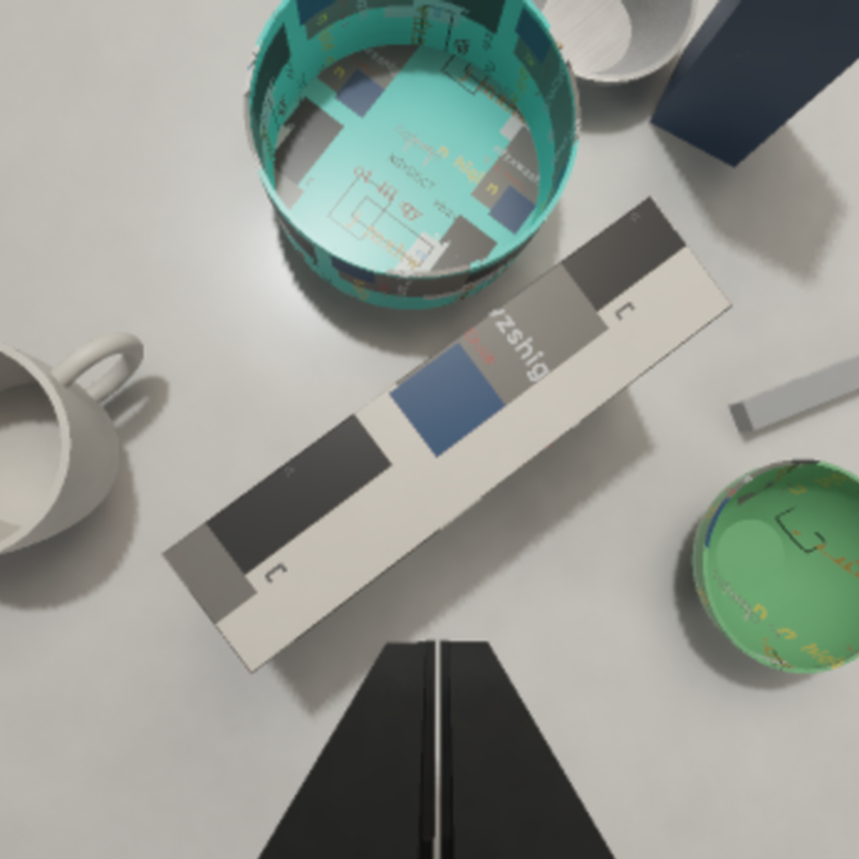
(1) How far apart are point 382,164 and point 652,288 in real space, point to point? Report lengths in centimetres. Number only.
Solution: 19
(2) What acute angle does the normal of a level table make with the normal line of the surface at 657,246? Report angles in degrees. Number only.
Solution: 0
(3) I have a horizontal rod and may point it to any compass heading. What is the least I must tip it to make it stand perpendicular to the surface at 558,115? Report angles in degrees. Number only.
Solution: 1
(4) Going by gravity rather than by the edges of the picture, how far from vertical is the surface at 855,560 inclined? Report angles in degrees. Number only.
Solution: 28
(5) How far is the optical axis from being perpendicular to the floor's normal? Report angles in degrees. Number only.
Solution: 84
